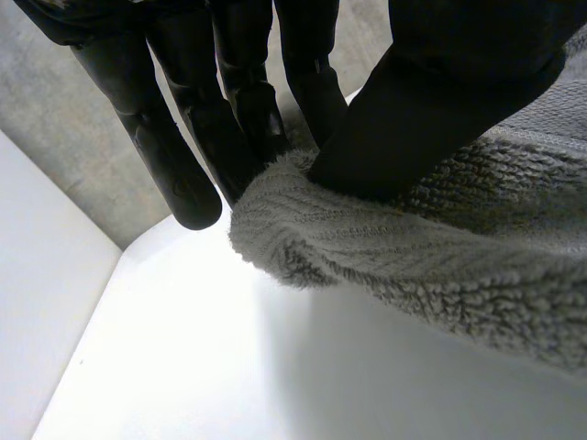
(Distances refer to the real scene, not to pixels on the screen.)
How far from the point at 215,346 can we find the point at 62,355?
9.84 inches

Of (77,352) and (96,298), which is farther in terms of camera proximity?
(96,298)

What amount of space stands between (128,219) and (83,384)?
37.3 centimetres

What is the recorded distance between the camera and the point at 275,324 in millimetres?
244

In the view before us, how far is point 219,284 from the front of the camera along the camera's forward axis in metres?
0.337

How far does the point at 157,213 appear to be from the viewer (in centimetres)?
66.3

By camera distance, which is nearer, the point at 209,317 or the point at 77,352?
the point at 209,317

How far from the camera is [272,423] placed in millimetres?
183

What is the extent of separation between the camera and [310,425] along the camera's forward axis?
0.557ft

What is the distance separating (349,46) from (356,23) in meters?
0.037

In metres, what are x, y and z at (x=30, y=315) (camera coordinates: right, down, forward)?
(-0.293, 0.103, 0.397)

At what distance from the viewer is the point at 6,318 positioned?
37.0 centimetres

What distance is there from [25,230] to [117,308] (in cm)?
16.9

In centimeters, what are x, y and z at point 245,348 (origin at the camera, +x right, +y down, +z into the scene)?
(-3.3, 8.5, 24.2)

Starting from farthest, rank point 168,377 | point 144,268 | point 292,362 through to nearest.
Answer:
point 144,268, point 168,377, point 292,362

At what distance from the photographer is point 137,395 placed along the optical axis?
27.1cm

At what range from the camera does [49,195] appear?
0.562 metres
